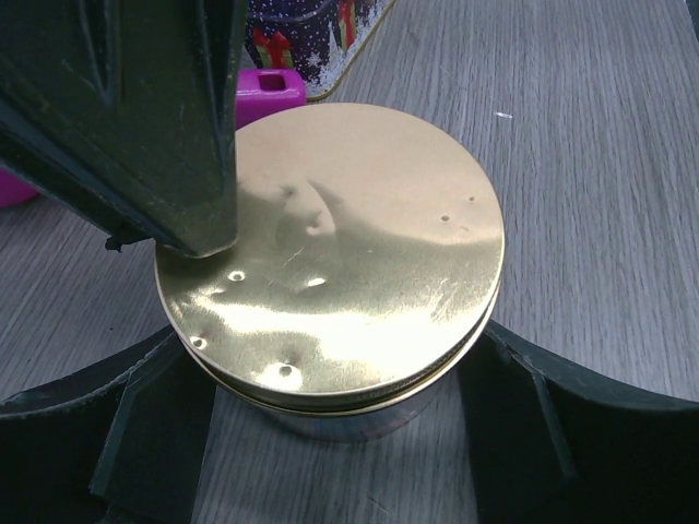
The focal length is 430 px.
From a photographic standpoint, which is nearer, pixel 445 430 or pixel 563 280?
pixel 445 430

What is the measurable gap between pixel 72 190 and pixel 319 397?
0.06 m

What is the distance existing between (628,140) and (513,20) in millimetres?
106

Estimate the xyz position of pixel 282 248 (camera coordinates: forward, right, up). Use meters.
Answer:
(0.096, -0.015, 0.004)

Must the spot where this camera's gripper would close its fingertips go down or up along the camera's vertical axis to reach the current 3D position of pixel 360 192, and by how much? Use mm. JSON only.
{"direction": "up", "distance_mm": 35}

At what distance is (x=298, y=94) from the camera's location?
0.651 feet

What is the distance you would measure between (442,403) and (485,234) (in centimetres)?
7.0

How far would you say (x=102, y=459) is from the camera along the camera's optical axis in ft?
0.23

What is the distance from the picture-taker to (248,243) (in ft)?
0.32

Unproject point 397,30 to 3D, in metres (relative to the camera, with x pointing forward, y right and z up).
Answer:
(0.251, 0.027, 0.138)

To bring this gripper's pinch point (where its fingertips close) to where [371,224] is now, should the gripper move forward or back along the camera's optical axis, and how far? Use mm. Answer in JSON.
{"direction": "back", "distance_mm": 52}

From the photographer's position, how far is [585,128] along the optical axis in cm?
19.9

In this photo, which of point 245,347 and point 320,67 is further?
point 320,67

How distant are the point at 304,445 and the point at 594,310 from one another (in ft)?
0.37

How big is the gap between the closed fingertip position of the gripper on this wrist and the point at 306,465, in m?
0.05

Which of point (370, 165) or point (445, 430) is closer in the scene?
point (370, 165)

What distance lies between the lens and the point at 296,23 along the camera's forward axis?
0.19 meters

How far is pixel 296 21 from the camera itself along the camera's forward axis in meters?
0.19

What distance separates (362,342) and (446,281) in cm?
2.2

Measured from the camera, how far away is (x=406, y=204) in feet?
0.33

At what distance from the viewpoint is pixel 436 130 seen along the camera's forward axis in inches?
4.37

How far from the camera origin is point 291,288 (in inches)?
3.58

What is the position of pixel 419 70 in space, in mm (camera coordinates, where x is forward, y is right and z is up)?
(230, 37, 105)

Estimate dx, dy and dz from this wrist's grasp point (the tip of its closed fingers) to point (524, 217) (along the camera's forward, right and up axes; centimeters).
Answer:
(2.7, 7.5, 3.7)

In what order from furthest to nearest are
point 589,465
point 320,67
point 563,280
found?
point 320,67 > point 563,280 > point 589,465

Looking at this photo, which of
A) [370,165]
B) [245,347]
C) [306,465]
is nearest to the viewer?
[245,347]

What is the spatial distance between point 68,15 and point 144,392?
0.06 m
